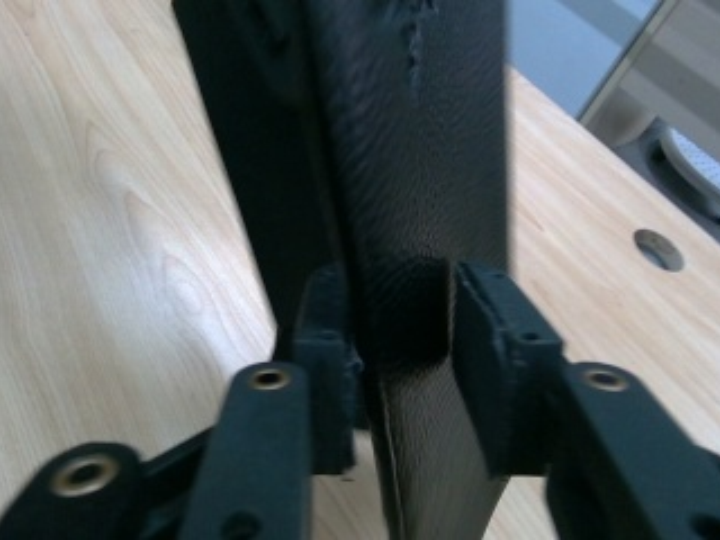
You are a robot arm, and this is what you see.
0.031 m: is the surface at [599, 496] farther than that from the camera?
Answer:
yes
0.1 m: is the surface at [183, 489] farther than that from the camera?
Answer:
no
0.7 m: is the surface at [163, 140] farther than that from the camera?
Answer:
no
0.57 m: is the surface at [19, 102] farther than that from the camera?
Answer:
no
